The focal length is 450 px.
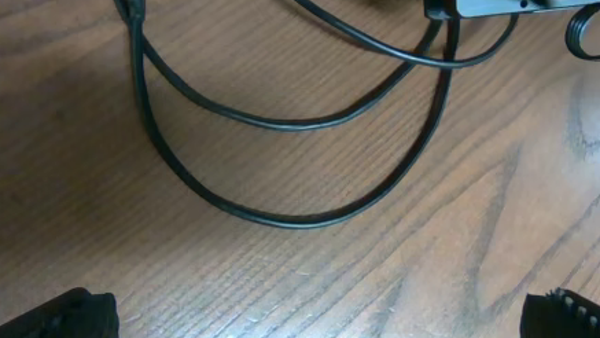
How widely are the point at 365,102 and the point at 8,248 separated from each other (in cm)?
17.6

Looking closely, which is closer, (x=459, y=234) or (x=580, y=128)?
(x=459, y=234)

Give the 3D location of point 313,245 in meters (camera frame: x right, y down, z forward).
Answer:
(0.007, 0.037, 0.220)

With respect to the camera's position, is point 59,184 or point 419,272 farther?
point 419,272

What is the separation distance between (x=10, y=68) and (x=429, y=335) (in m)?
0.233

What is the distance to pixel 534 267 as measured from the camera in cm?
25.9

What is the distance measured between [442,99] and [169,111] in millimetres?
154

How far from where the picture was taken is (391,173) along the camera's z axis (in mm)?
240

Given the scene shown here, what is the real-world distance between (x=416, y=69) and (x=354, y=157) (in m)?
0.069

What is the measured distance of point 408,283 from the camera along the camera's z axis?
232 mm

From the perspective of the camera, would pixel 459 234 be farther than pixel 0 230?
Yes

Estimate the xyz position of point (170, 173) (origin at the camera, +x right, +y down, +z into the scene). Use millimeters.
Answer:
(-58, 2, 206)

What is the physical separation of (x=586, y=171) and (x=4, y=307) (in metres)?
0.328

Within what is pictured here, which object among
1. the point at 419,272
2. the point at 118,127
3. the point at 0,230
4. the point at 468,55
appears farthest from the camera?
the point at 468,55

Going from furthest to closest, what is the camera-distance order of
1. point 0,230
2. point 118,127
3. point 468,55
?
point 468,55, point 118,127, point 0,230

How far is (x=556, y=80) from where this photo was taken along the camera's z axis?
29.3 centimetres

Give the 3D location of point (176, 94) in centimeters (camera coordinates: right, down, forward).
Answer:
(-5.8, -3.5, 21.3)

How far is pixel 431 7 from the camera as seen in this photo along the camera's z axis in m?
0.204

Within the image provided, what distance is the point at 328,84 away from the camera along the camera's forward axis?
0.238 meters

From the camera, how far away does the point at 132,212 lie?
0.198 m

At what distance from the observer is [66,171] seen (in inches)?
7.60

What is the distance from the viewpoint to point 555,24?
30.2 cm

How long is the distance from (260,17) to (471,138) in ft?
0.462
